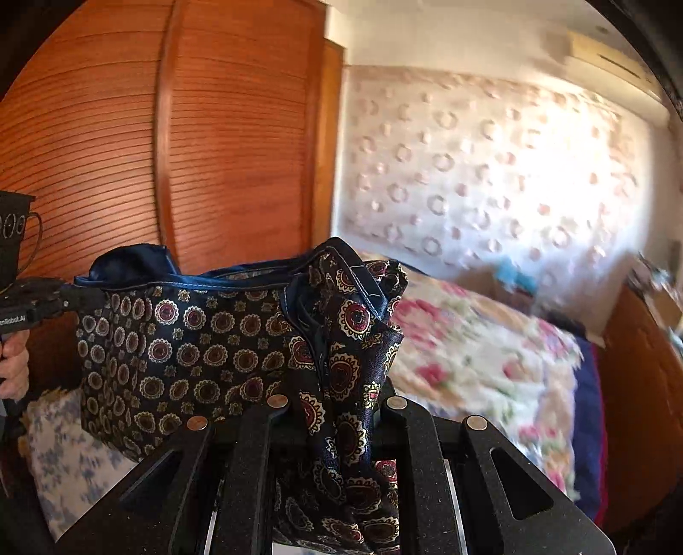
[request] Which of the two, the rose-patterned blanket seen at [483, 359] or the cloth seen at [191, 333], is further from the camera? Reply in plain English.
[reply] The rose-patterned blanket lies farther out.
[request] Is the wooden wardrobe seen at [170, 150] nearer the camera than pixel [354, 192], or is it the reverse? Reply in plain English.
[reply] I'd say the wooden wardrobe seen at [170, 150].
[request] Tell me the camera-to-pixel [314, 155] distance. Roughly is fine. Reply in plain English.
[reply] It's about 44 inches away.
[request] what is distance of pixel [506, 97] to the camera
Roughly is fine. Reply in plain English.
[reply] Roughly 43 inches.
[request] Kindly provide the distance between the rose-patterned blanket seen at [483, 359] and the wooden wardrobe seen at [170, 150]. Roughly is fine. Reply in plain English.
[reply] roughly 48 inches
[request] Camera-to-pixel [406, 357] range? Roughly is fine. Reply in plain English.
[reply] 30 inches or so.
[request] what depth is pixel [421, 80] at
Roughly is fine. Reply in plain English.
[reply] Around 54 inches.
